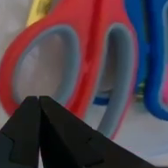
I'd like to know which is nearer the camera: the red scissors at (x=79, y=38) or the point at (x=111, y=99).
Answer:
The red scissors at (x=79, y=38) sits closer.
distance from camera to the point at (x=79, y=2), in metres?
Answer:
It's 0.134 metres away.
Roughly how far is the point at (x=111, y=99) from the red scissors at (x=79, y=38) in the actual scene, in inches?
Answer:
They're about 1.5 inches apart.
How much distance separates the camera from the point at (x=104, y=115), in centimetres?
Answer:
The depth is 15.6 centimetres.
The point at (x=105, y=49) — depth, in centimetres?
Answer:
The camera is 14.2 centimetres from the point at (x=105, y=49).
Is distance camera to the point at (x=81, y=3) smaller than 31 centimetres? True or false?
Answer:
True.
